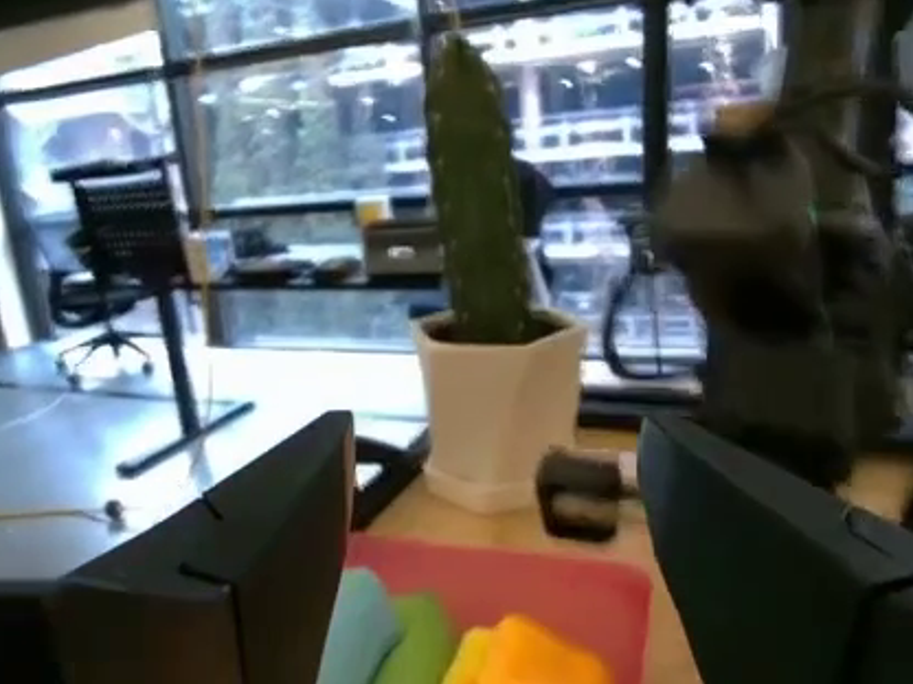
Operator check: the teal towel at pixel (365, 625) left or right of TCP? Tell me briefly. I'd say left.
Estimate the vertical offset, in the end effector's frame, from the end-effector axis to the teal towel at pixel (365, 625). Tell me briefly. Nudge it 7.5 inches down.
How far forward along the gripper's pointing direction does the teal towel at pixel (365, 625) sit relative to the gripper's fingertips? Tell me briefly. 6.6 inches forward.
